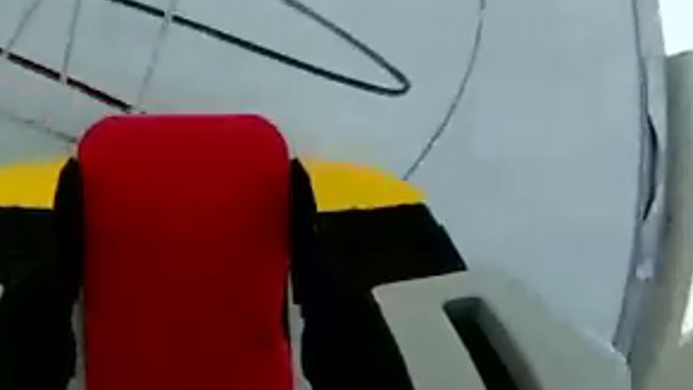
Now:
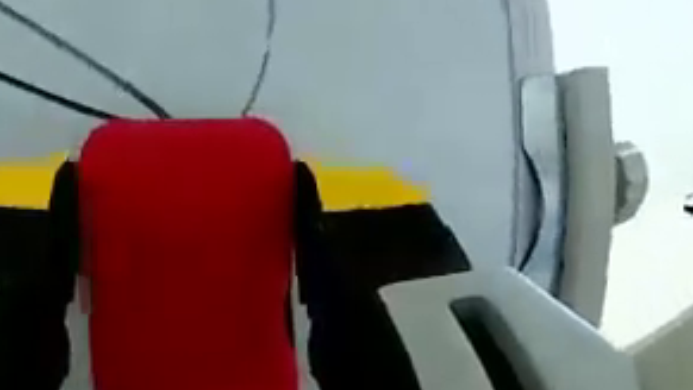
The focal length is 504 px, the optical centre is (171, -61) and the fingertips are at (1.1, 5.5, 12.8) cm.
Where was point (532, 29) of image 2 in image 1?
[648, 21]
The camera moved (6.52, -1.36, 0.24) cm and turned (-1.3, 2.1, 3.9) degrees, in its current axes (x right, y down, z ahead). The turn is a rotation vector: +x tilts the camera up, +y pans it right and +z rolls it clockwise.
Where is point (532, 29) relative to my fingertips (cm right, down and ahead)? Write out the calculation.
Same point in image 1: (648, 21)
Lens distortion: too large to triangulate
Depth ~ 13.4 cm
Right of the camera ~ 11.9 cm
Down from the camera ~ 3.0 cm
Offset = (right, down, depth) - fingertips = (11.9, 3.0, 13.4) - (1.1, 5.5, 12.8) = (10.8, -2.5, 0.6) cm
Between the fingers? no
